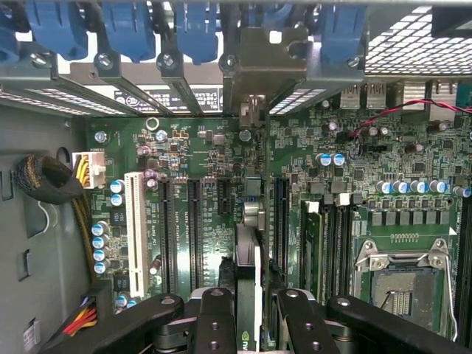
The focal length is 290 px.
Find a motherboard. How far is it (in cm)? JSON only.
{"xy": [364, 209], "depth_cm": 21.4}
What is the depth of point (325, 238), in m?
0.214
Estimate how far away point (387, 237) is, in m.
0.217
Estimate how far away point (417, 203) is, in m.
0.216
